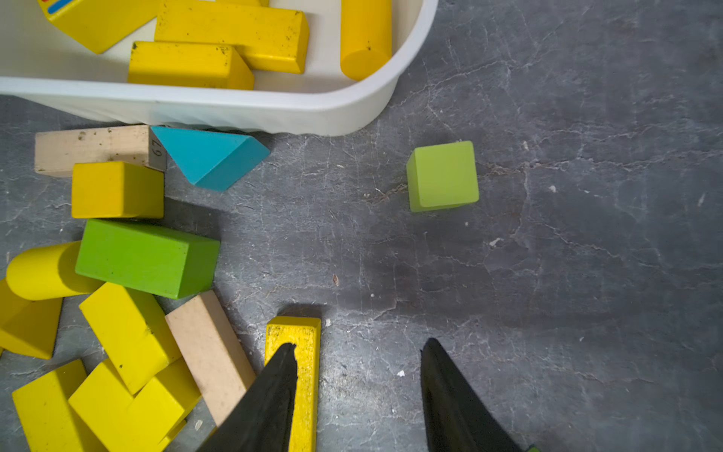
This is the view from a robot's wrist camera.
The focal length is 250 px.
How far does the long yellow bar at (309,336) lie from the point of view of this shot (cm)? Return JSON.
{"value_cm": 14}
Measure the straight-line distance from the point at (512,174) to the point at (403,391). (Unit: cm) Return JSON.
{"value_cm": 14}
Could you work out the distance between the long yellow bar at (309,336) and the point at (153,214) (cm)? Return JSON.
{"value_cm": 12}
Please report the distance between the lens and the point at (403,391). (Unit: cm) Return JSON.
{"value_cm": 16}
